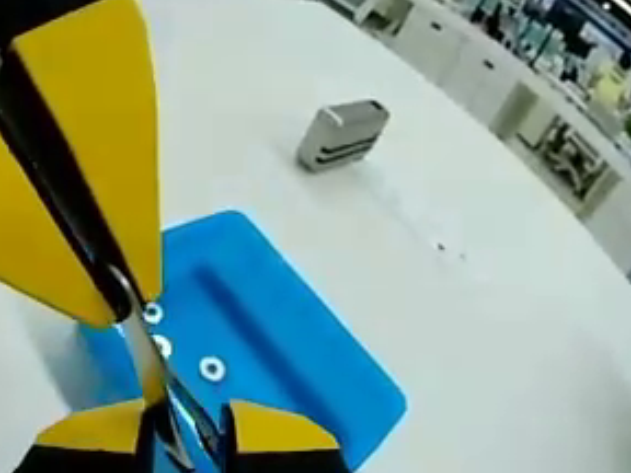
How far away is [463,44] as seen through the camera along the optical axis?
7.386 feet

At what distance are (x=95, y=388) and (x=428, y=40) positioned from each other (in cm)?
251.2

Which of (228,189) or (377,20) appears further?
(377,20)

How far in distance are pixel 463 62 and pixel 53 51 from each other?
2543 mm

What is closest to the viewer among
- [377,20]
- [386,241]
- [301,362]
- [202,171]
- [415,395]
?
[301,362]

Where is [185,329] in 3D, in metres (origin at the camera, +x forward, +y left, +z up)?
(0.284, 0.080, -0.061)

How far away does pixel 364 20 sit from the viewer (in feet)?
8.21

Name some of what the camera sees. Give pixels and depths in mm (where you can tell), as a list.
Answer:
- tweezers (152, 375)
- container (299, 353): 302 mm

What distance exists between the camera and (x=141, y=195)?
69 mm

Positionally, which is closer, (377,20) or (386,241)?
(386,241)

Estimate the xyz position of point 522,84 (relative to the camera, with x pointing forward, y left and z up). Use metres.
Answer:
(2.281, -1.185, 0.761)

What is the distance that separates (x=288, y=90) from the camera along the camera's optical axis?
60.7 cm

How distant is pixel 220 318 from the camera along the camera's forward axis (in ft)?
1.00

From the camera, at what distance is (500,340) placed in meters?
0.46

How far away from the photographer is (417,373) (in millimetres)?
368

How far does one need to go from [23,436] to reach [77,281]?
7.42 inches

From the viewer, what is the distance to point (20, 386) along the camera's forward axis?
0.664 feet

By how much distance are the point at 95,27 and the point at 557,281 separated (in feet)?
2.33
